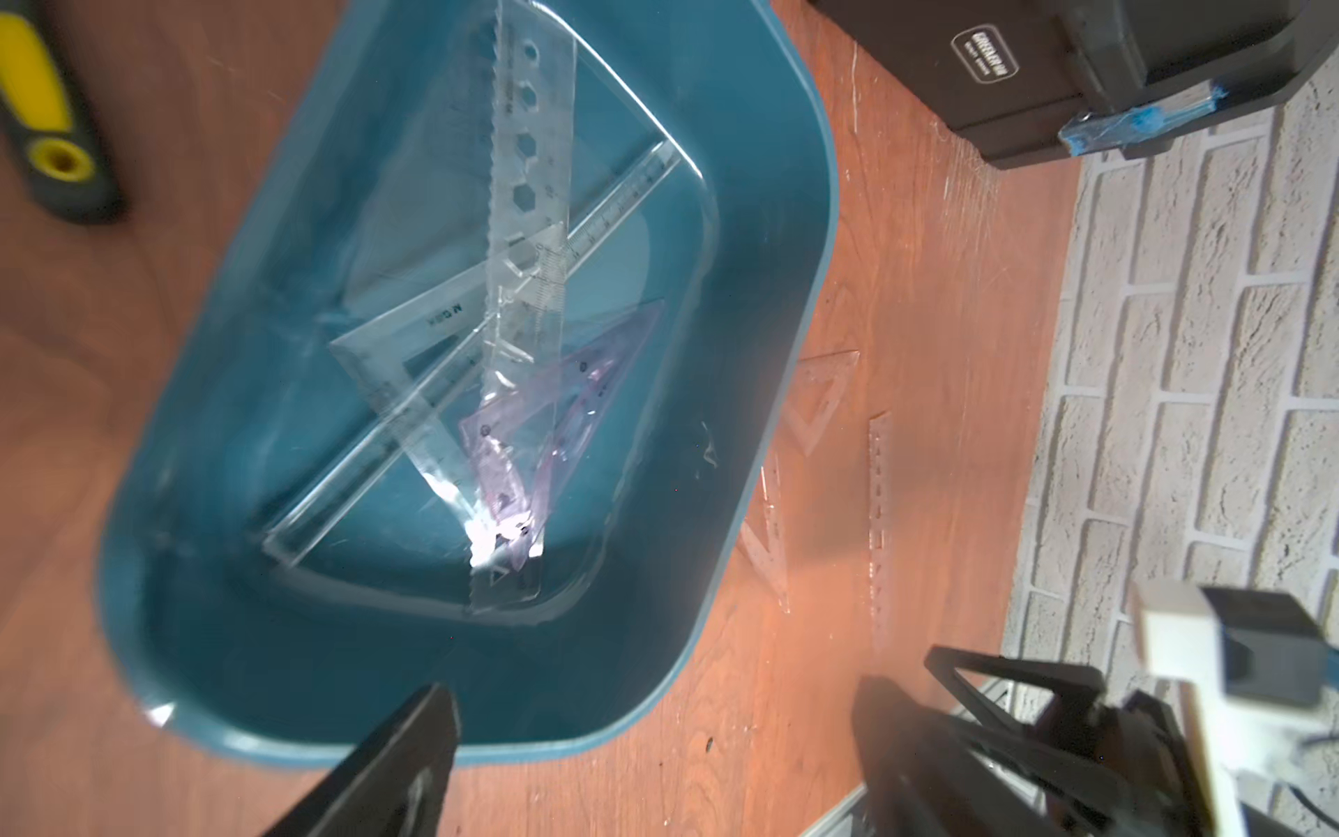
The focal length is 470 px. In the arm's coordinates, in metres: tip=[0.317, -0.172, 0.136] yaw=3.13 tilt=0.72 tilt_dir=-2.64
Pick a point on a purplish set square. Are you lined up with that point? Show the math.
Purplish set square: pixel (550, 419)
Where the gripper would land if lowered straight down: (482, 526)
Error right in the picture ≈ 0.031 m
Error up in the picture ≈ 0.038 m
Picture right, in the arm's axes = (cos(yaw), sin(yaw)) = (cos(3.13), sin(3.13)) = (-1.000, 0.012)
Picture up, in the arm's axes = (-sin(yaw), cos(yaw)) = (-0.012, -1.000)
Move = error right × picture right + error up × picture up = 0.031 × (-1.000, 0.012) + 0.038 × (-0.012, -1.000) = (-0.031, -0.038) m
Goal = tip + move = (0.317, -0.172) + (-0.031, -0.038) = (0.286, -0.210) m
Length of the move = √((-0.031)² + (-0.038)²) = 0.049 m
Lined up (within 0.02 m)? 0.049 ≥ 0.02, so no
